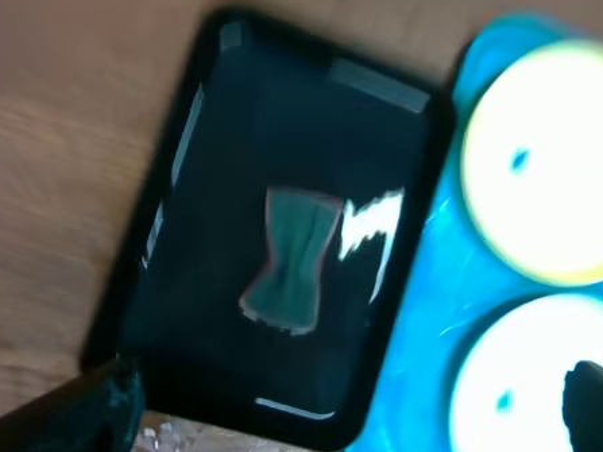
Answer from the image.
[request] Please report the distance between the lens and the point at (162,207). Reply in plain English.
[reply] The depth is 322 millimetres.
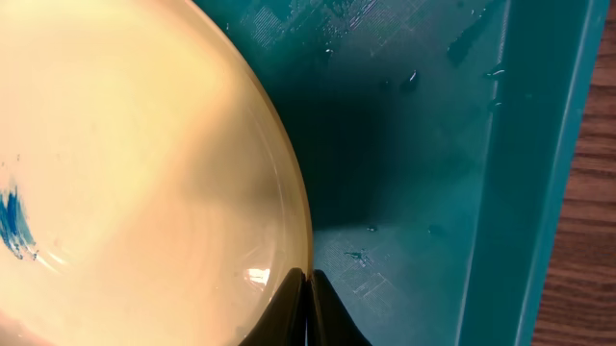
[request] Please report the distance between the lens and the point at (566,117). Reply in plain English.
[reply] The depth is 85 millimetres.
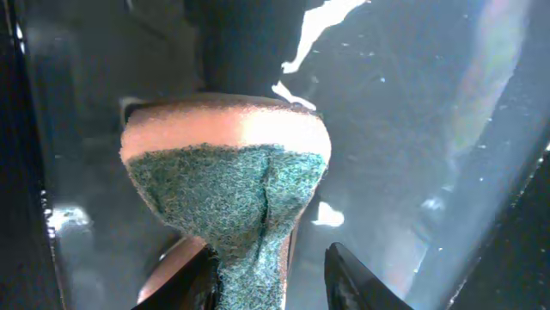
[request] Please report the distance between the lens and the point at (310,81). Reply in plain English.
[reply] The depth is 83 millimetres.
